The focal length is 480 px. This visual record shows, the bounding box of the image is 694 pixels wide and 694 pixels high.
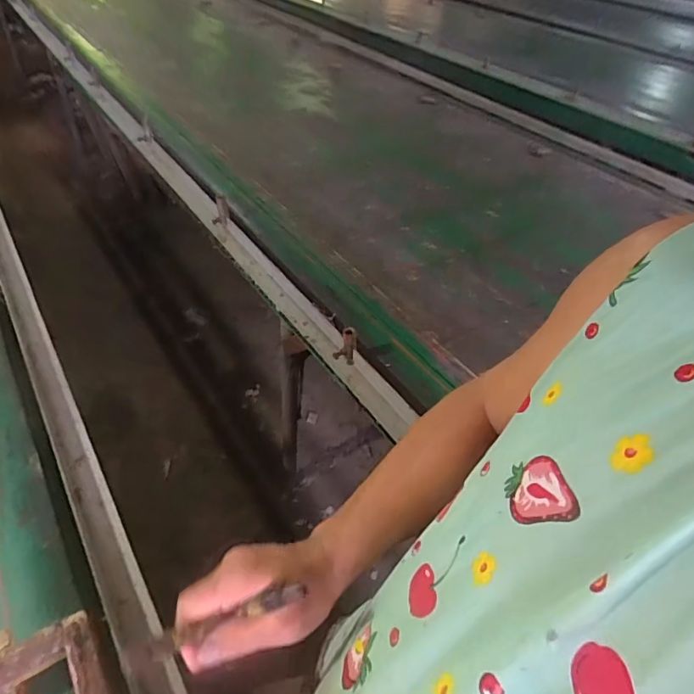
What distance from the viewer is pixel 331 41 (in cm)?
245.3

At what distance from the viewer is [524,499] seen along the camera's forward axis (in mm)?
263

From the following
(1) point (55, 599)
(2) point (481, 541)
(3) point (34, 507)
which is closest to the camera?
(2) point (481, 541)

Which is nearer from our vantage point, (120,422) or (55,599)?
(55,599)

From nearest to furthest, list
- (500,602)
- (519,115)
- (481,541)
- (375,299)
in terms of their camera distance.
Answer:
1. (500,602)
2. (481,541)
3. (375,299)
4. (519,115)

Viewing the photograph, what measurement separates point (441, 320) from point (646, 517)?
708mm

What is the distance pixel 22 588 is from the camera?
52.0cm

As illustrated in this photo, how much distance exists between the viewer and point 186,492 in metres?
1.63

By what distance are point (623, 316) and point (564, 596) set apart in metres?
0.15

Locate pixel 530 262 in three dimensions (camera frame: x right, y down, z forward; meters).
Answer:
(0.420, -0.193, 1.089)

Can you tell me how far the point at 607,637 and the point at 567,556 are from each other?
34 millimetres

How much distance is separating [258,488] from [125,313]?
94.8 cm

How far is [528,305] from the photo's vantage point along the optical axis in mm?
985

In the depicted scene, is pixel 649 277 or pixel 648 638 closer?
pixel 648 638

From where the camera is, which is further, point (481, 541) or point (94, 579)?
point (94, 579)

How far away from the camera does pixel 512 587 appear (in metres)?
0.25

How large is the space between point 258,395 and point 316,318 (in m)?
1.11

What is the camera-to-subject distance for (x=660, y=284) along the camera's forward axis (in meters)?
0.24

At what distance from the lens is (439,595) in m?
0.29

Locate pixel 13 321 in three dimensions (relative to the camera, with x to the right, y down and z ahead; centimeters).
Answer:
(-56.0, -4.3, 80.0)

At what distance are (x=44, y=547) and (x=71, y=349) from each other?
52.97 inches

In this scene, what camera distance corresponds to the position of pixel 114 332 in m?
1.84

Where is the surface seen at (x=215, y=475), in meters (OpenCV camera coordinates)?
(-0.470, 0.457, 1.696)
